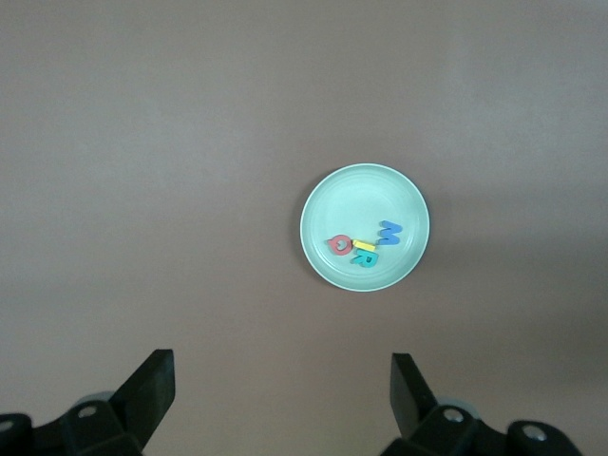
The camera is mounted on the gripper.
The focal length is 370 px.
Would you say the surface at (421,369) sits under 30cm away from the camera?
no
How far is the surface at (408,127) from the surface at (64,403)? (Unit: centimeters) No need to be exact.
approx. 73cm
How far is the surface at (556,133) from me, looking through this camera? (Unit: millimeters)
approx. 576mm
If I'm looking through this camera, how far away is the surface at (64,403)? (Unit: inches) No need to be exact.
approx. 25in
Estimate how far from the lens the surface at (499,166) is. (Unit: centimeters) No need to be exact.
approx. 58cm
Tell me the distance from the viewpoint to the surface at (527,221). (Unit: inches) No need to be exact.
approx. 24in
